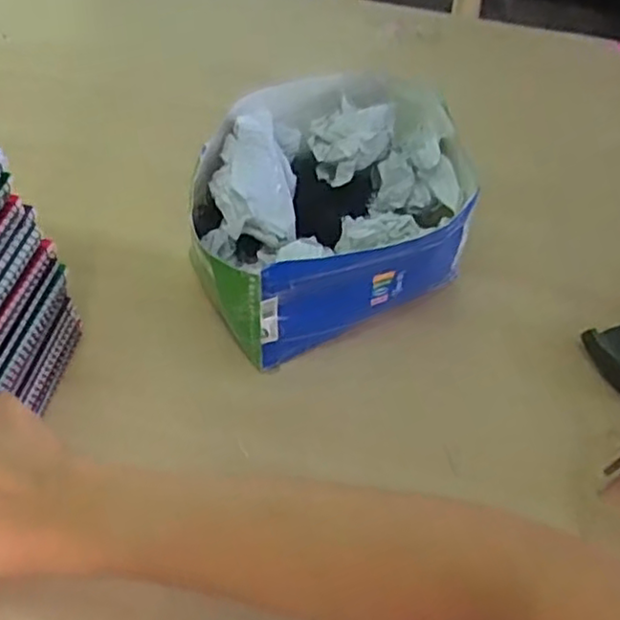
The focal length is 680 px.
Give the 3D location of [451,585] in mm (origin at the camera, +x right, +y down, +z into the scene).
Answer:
(55, 109, 270)

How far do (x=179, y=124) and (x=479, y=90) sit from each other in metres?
0.39

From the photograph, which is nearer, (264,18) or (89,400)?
(89,400)

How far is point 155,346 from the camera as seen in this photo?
61.2 centimetres

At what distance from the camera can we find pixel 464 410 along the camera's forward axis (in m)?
0.59

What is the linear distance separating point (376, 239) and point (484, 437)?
193 mm

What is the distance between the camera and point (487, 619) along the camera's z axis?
0.26 metres

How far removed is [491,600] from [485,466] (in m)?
0.33

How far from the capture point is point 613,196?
748 mm

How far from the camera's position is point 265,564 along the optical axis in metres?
0.30

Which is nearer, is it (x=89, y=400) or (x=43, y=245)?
(x=43, y=245)

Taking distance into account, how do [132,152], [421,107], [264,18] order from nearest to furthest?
[421,107], [132,152], [264,18]

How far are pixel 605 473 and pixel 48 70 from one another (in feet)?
2.49

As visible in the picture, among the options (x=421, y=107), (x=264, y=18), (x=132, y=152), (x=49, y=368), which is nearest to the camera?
(x=49, y=368)

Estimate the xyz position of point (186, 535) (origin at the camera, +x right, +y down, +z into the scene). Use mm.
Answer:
(-56, 101, 300)

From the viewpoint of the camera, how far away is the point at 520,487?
57.0cm

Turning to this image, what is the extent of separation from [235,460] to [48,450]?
0.25m

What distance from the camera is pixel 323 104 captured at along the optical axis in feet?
2.04

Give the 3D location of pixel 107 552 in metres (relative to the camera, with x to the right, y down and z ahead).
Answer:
(-0.090, 0.108, 0.297)

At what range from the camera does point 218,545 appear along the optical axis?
0.30 meters

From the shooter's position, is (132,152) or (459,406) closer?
(459,406)

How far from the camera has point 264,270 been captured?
48.9cm

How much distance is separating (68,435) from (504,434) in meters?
0.37
